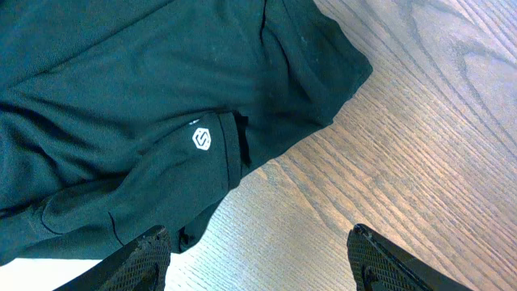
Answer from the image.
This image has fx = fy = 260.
Aligning the fingers with the dark garment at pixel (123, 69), as seen in the wrist camera, takes a vertical move of 2.8cm up.
To line the gripper up with the dark garment, it needs to move 13.1cm to the left.
Along where the gripper points, the separation between its tips and the dark garment is 18.5cm.
To bring the tool in line with the small white logo at pixel (202, 138), nudge it left.
